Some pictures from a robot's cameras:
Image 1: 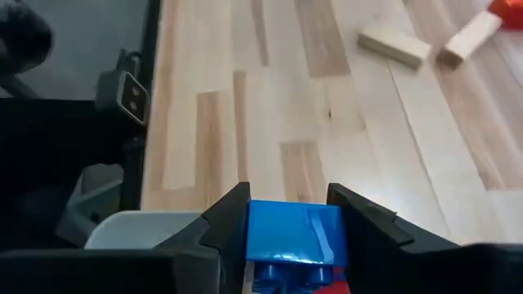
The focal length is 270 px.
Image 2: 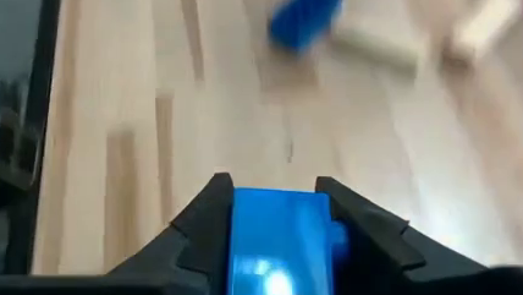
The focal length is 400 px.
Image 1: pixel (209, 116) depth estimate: 11.5 in
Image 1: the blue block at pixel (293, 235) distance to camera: 3.1 in
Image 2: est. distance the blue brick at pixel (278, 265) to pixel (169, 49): 12.2 in
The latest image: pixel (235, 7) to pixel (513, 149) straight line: 9.8 in
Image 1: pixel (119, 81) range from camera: 10.1 in
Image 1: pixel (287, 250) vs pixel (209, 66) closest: pixel (287, 250)
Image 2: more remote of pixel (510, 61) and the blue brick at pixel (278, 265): pixel (510, 61)
